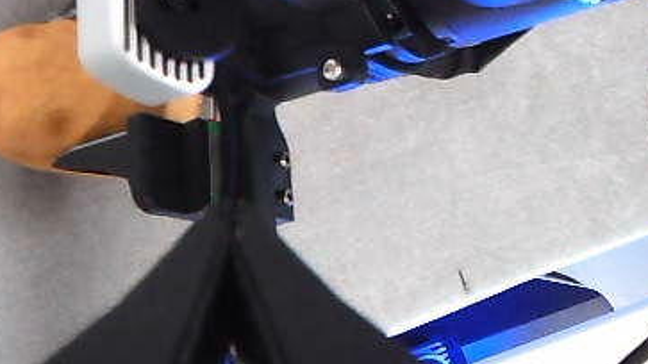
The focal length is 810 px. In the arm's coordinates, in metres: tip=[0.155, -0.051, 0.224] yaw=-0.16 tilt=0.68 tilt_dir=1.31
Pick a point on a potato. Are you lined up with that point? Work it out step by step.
Potato: pixel (22, 104)
Spot straight below the gripper: (192, 307)
Gap right in the image ≈ -0.064 m
Gap up in the image ≈ 0.071 m
Image right, in the arm's axes = (cos(yaw), sin(yaw)) = (cos(-0.16), sin(-0.16)) = (0.987, -0.159)
Image up, in the arm's axes = (-sin(yaw), cos(yaw)) = (0.159, 0.987)
Move = gap right · image right + gap up · image up = -0.064 · (0.987, -0.159) + 0.071 · (0.159, 0.987) = (-0.052, 0.080) m
Target = tip + move = (0.155, -0.051) + (-0.052, 0.080) = (0.103, 0.029) m
Distance to move = √((-0.052)² + 0.080²) = 0.095 m
Lined up (within 0.02 m)? 0.095 ≥ 0.02, so no
